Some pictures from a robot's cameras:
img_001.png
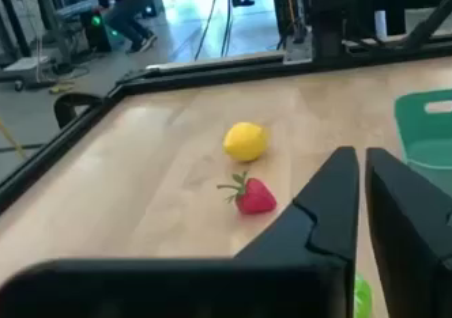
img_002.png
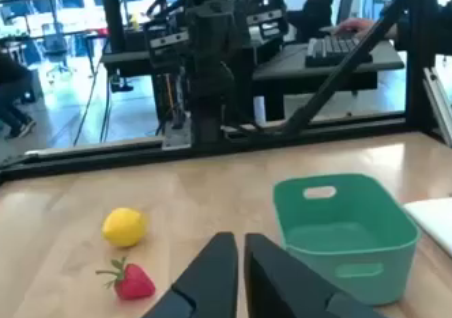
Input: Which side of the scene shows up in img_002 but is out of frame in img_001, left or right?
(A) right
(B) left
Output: A
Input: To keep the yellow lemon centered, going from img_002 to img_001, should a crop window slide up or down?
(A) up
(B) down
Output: A
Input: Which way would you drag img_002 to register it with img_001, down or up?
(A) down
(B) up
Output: B
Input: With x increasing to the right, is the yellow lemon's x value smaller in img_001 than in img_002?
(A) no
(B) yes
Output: A
